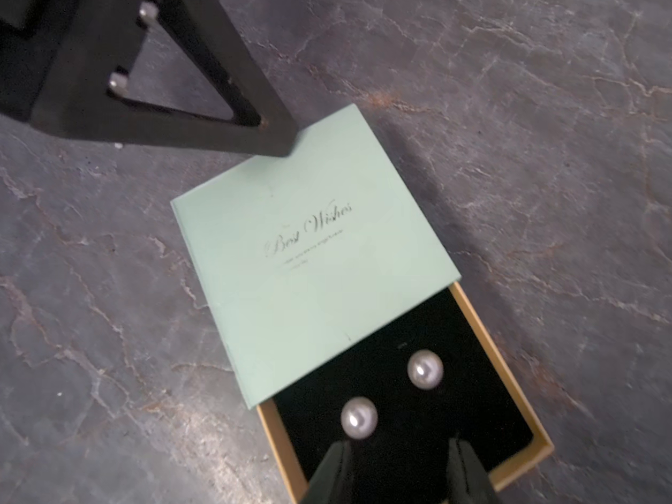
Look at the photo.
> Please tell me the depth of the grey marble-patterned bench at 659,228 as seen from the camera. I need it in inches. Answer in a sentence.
The distance between the lens and the grey marble-patterned bench at 659,228 is 5.9 in.
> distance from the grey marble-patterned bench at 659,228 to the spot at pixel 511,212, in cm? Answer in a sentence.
Going straight from the grey marble-patterned bench at 659,228 to the spot at pixel 511,212 covers 7.0 cm.
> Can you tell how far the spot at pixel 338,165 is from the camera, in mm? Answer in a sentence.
From where the picture was taken, the spot at pixel 338,165 is about 157 mm away.
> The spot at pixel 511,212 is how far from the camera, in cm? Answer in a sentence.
The range from the camera to the spot at pixel 511,212 is 16.9 cm.
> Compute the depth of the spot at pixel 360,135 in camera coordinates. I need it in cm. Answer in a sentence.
From the lens, the spot at pixel 360,135 is about 15.9 cm away.
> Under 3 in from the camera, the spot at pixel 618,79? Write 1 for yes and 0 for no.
0
